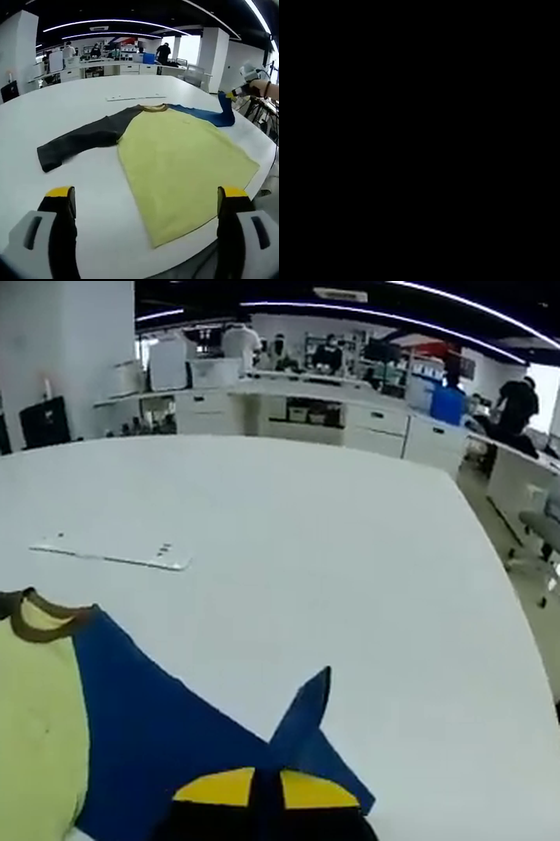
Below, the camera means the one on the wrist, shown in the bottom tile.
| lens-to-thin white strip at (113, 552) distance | 406mm |
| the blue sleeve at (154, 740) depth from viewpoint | 203mm |
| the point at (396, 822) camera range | 166mm |
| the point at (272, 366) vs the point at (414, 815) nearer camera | the point at (414, 815) |
